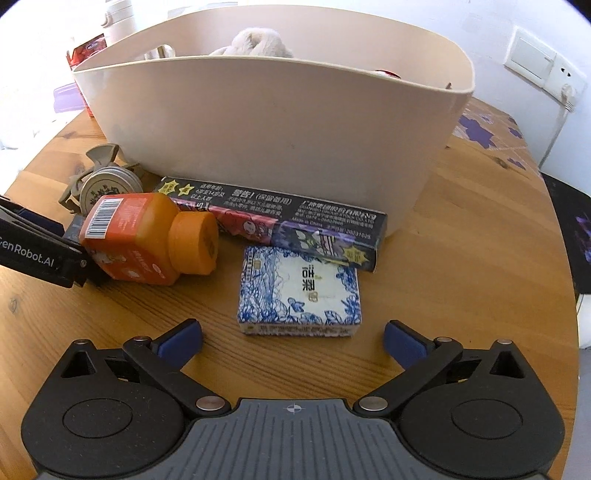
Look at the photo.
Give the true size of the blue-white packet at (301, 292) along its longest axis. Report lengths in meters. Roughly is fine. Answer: Looks like 0.06 m.
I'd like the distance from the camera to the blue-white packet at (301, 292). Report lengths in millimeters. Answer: I'd estimate 133 mm.
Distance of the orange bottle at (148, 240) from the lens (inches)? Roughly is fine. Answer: It's about 5 in away.
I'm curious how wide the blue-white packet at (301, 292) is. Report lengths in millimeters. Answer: 42 mm wide.
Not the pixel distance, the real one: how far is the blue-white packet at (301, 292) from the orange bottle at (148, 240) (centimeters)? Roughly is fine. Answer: It comes to 8 cm.
